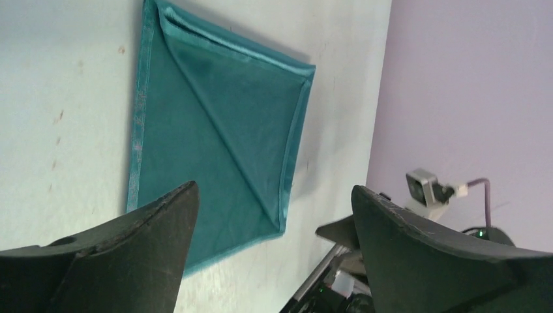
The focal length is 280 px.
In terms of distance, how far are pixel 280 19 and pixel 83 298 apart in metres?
0.314

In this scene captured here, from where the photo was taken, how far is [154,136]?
0.722ft

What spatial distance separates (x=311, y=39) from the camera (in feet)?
1.219

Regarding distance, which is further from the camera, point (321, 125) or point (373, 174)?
point (373, 174)

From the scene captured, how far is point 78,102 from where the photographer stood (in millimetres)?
174

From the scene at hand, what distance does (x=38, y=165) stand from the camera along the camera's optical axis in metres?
0.166

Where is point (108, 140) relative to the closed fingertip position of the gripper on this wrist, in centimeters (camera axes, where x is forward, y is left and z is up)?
(4.5, 11.7, 3.0)

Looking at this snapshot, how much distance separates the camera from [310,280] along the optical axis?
0.593m

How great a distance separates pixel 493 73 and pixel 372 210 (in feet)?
2.027

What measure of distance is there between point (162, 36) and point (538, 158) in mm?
711

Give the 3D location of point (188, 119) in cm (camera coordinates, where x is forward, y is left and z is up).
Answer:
(24.2, 7.7, 3.3)

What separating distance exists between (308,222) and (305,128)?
7.54 inches

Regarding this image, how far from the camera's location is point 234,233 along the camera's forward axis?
335 millimetres

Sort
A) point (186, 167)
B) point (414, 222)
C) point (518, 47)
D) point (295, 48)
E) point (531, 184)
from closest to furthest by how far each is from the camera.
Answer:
point (414, 222)
point (186, 167)
point (295, 48)
point (518, 47)
point (531, 184)

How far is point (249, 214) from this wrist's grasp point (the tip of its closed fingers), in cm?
21.2

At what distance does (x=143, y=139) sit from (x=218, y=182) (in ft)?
0.320

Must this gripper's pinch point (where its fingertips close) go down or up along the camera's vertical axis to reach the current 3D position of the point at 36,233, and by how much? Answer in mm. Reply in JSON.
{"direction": "down", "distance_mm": 30}

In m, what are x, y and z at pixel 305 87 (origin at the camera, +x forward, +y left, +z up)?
(0.368, -0.036, 0.092)

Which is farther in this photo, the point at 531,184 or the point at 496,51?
the point at 531,184

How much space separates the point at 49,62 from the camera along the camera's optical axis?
158 mm

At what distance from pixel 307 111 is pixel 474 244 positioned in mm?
352

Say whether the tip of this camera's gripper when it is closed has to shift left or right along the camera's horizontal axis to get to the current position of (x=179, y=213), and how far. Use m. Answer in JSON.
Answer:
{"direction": "left", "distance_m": 0.041}

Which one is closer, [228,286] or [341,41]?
[228,286]

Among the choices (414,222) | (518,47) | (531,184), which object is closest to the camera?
(414,222)

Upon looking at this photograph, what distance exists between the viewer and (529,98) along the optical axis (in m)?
0.537

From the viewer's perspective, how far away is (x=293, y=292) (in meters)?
0.542

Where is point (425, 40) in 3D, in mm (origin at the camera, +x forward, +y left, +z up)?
(605, -321, 255)
